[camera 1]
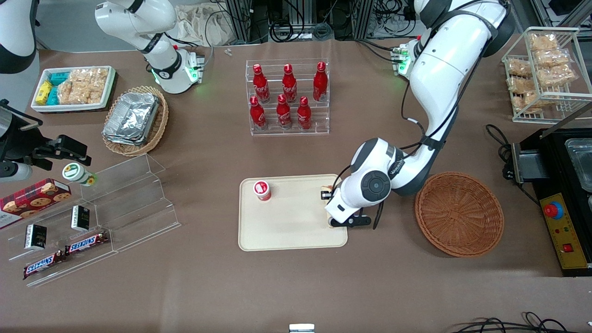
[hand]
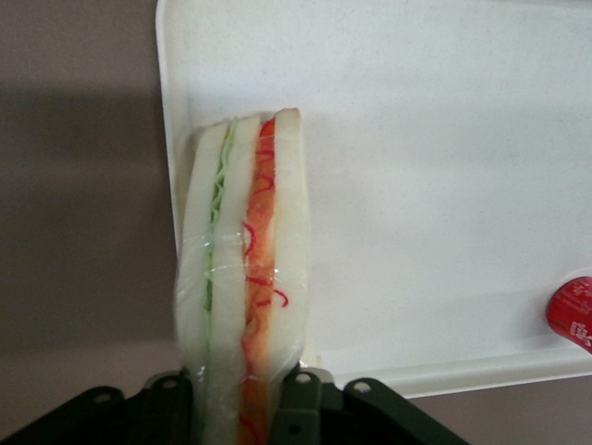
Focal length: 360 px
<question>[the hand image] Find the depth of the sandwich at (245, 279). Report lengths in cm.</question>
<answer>Roughly 11.6 centimeters</answer>
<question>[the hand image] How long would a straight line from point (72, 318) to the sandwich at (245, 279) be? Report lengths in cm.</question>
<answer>Roughly 15.2 centimeters</answer>
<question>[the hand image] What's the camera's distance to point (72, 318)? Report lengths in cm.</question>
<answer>Roughly 20.8 centimeters</answer>
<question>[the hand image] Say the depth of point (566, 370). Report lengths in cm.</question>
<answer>Roughly 28.8 centimeters</answer>
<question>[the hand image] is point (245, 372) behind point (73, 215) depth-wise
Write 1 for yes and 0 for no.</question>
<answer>0</answer>
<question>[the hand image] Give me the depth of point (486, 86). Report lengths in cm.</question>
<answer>Roughly 19.4 centimeters</answer>
